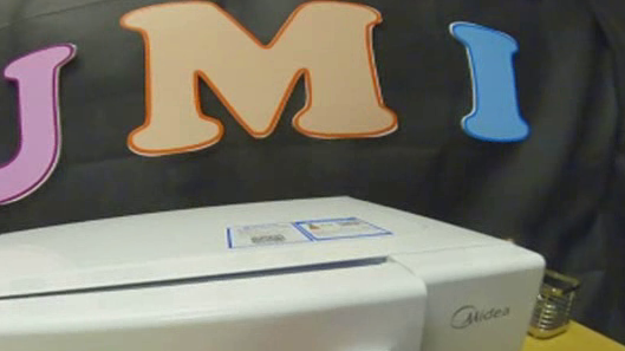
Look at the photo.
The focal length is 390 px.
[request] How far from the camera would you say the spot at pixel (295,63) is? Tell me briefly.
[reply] From the viewpoint of this photo, the spot at pixel (295,63) is 0.507 metres away.
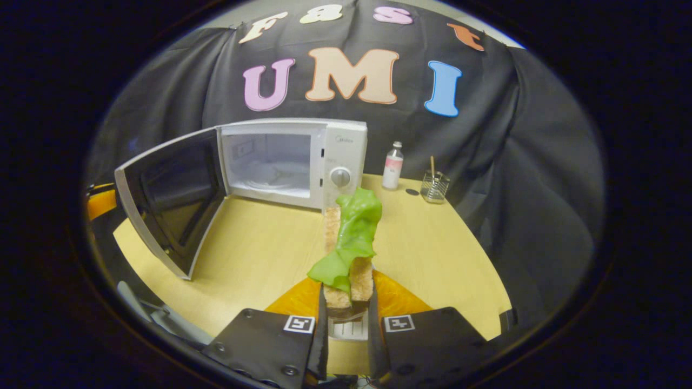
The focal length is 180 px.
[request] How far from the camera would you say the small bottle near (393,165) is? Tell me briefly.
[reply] From the viewpoint of this photo, the small bottle near (393,165) is 0.586 metres away.
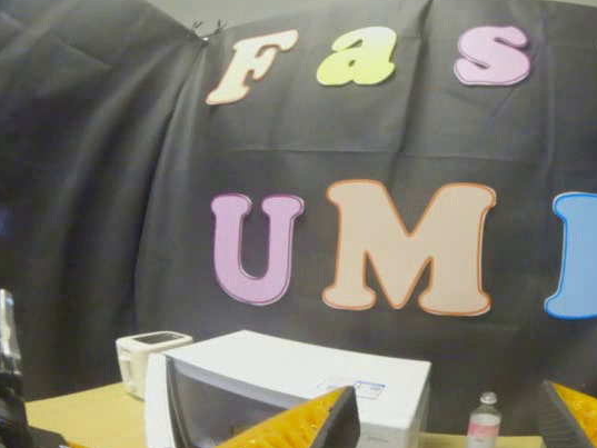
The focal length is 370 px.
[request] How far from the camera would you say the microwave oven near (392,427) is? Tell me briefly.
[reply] From the viewpoint of this photo, the microwave oven near (392,427) is 0.333 metres away.
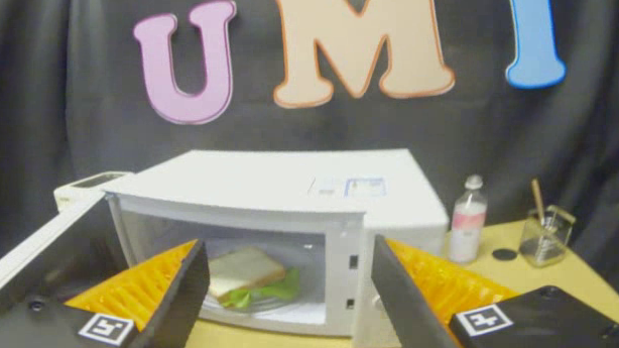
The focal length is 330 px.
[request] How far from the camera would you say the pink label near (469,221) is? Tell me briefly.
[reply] From the viewpoint of this photo, the pink label near (469,221) is 0.535 metres away.
